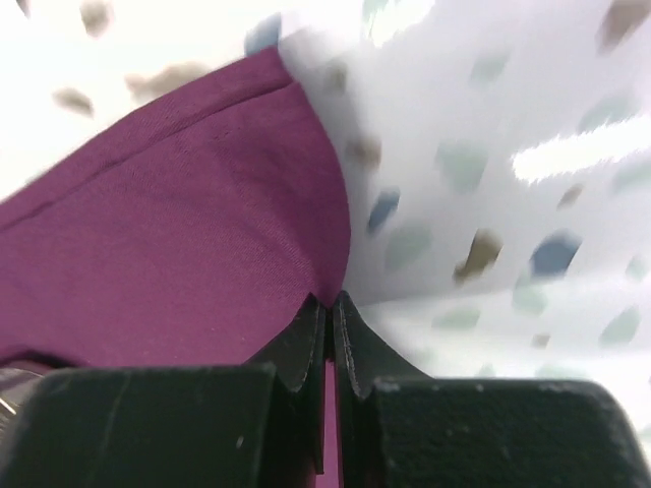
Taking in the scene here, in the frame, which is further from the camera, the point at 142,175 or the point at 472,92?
the point at 142,175

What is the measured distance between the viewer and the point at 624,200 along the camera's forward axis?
10.8 centimetres

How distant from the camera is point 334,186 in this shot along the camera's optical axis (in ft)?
0.40

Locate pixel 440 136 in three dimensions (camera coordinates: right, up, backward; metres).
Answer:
(0.030, 0.031, -0.110)

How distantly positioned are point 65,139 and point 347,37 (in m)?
0.11

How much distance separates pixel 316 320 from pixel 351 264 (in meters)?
0.04

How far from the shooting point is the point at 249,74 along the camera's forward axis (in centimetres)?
11.2

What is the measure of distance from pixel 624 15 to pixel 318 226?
0.09 m

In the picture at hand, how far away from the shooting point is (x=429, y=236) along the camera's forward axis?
0.13 m

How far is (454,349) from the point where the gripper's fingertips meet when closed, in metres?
0.05

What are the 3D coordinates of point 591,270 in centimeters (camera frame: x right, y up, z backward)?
(7.9, -0.6, -12.1)

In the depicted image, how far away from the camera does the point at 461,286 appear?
0.444 feet

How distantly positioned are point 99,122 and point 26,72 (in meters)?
0.03

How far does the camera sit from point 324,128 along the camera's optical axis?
0.12 meters

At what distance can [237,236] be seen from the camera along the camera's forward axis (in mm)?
141

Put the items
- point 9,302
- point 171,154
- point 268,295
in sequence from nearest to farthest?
point 171,154, point 268,295, point 9,302

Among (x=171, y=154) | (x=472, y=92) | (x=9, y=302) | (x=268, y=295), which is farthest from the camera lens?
(x=9, y=302)

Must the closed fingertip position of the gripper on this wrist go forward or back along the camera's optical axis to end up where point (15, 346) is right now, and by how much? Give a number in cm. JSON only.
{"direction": "forward", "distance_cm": 5.2}

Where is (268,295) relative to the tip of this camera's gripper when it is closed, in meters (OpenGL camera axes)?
(-0.023, 0.001, -0.002)

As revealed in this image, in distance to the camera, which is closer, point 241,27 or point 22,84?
point 241,27

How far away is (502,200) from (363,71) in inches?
2.12

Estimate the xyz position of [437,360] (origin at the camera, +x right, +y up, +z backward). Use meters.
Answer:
(0.041, -0.043, -0.156)

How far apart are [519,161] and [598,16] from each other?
3.6 centimetres

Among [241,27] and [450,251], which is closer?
[241,27]

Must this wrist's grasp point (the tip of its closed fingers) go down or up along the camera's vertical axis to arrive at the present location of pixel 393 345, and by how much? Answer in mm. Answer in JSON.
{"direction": "down", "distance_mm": 19}

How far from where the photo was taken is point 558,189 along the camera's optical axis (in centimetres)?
11.0

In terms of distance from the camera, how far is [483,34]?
0.312 feet
